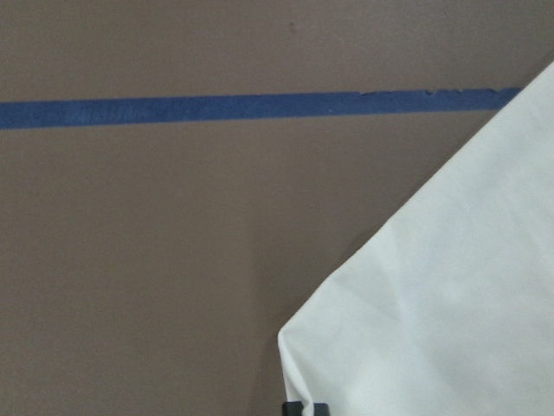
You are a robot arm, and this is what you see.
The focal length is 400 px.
What distance is there between point (469, 337) and point (150, 96)?
A. 3.5 inches
B. 6.6 inches
C. 1.9 inches
D. 1.0 inches
B. 6.6 inches
What is the direct line distance between point (114, 65) and point (332, 31)?
A. 1.8 inches
B. 7.0 inches
C. 3.6 inches
D. 0.9 inches
C. 3.6 inches
Work out how far point (469, 337) is from the camera's viewpoint.
A. 9.9 inches
B. 6.8 inches
B. 6.8 inches
From where this photo was taken, how far away is point (427, 157)?
A. 12.9 inches
B. 23.4 inches
C. 7.1 inches
D. 42.6 inches
C. 7.1 inches
Distance, point (427, 157) to point (269, 325)?
A. 4.0 inches
B. 5.9 inches
A. 4.0 inches
what depth is point (332, 31) at
A. 6.8 inches
B. 14.7 inches
A. 6.8 inches
Say the depth of point (150, 96).
A. 6.3 inches
B. 2.4 inches
C. 1.4 inches
D. 3.9 inches
A. 6.3 inches
